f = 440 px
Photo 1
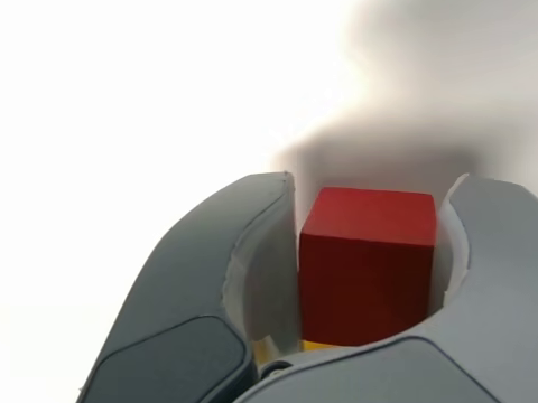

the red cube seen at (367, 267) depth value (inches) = 5
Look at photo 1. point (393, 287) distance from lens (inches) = 5
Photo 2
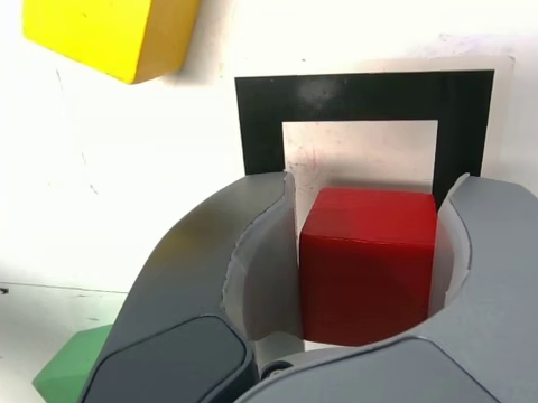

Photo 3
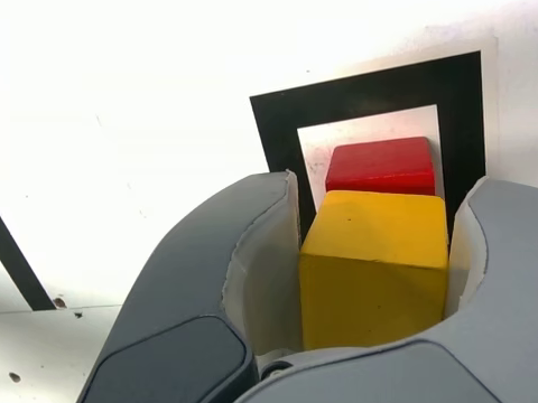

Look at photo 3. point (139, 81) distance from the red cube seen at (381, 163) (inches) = 5
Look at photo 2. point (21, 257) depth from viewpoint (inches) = 10
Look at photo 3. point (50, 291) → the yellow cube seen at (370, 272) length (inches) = 10
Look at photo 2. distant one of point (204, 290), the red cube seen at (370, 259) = red cube seen at (370, 259)
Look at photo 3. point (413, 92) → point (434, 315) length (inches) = 4
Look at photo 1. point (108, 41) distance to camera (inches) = 7
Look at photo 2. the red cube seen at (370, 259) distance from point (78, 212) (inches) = 6
